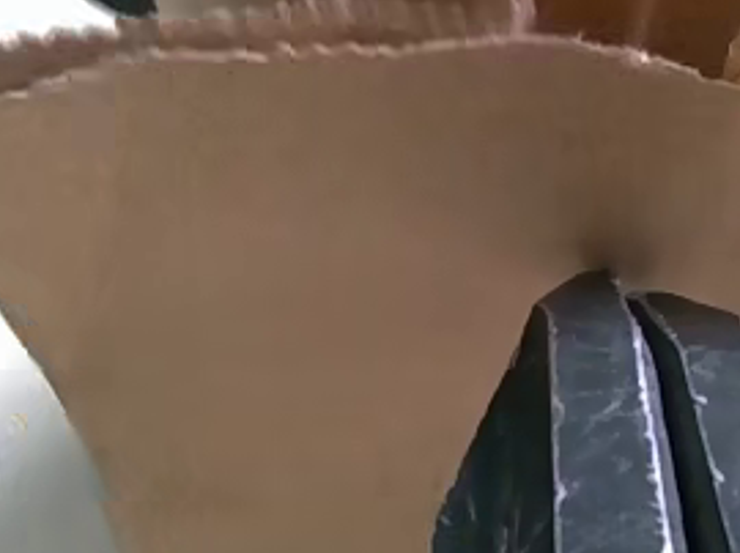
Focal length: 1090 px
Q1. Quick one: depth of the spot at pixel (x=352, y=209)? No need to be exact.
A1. about 4 inches

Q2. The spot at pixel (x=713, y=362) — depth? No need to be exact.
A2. about 3 inches

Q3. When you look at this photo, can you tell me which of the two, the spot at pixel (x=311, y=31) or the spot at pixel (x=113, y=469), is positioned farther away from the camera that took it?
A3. the spot at pixel (x=113, y=469)

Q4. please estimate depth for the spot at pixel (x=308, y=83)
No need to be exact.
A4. about 4 inches

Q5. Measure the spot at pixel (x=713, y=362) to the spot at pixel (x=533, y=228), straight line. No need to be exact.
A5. about 1 inch

